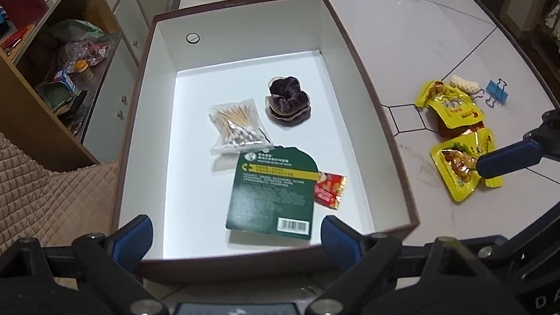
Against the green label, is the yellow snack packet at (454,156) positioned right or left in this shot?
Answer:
right
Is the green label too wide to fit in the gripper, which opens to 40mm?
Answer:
yes
